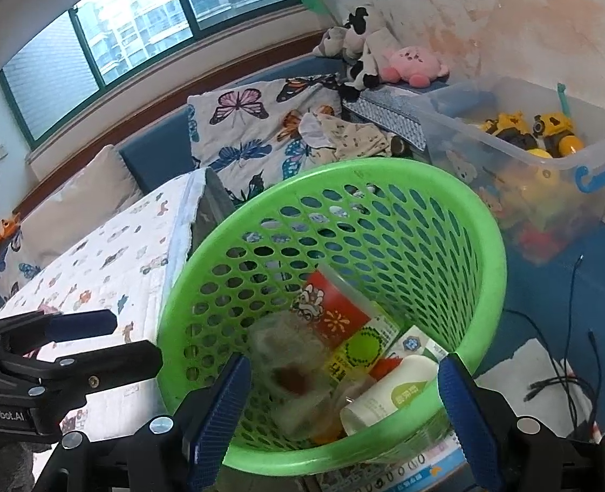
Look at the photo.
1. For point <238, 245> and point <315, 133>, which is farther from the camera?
point <315, 133>
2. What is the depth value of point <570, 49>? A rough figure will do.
around 0.43 m
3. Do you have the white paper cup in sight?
yes
